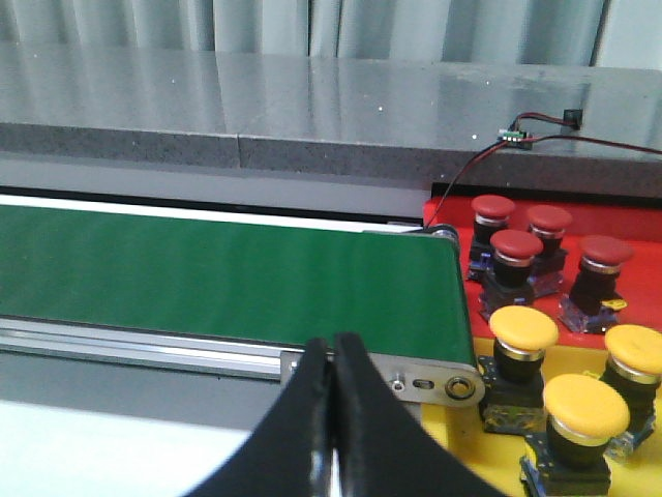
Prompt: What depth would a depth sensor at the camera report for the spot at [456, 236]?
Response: About 16.8 inches

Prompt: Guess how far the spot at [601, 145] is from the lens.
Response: About 21.6 inches

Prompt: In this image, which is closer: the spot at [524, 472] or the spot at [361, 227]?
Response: The spot at [524, 472]

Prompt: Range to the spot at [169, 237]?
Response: About 16.1 inches

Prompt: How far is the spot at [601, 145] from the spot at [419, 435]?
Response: About 22.2 inches

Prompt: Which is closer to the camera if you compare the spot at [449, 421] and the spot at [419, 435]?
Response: The spot at [419, 435]

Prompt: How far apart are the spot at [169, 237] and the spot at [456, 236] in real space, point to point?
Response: About 9.3 inches

